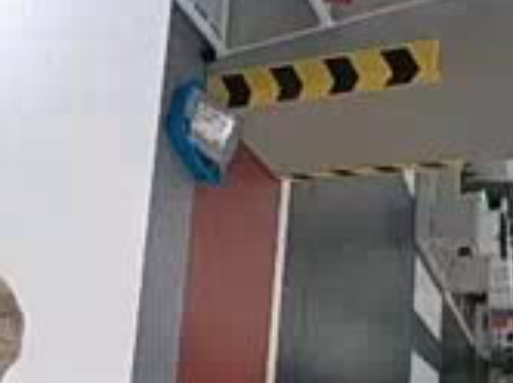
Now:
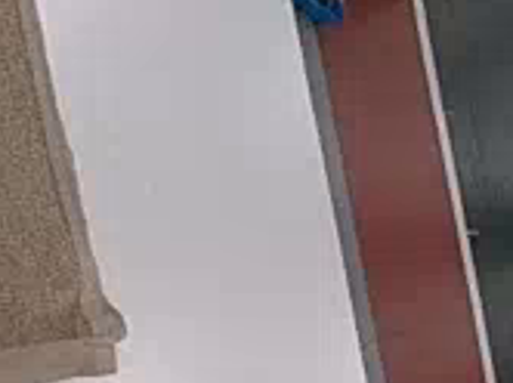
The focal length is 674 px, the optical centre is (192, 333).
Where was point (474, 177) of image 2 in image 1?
[291, 348]
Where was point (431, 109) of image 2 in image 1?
[271, 281]
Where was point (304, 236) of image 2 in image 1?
out of view
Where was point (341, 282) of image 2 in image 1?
out of view
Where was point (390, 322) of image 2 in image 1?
out of view
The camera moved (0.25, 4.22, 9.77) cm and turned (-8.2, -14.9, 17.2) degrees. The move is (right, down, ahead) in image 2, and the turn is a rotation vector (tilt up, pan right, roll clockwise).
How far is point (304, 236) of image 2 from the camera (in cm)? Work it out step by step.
In image 1: out of view, so can't triangulate
Estimated depth ≈ 40.8 cm
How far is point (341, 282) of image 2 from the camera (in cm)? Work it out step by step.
In image 1: out of view, so can't triangulate
Estimated depth ≈ 43.0 cm
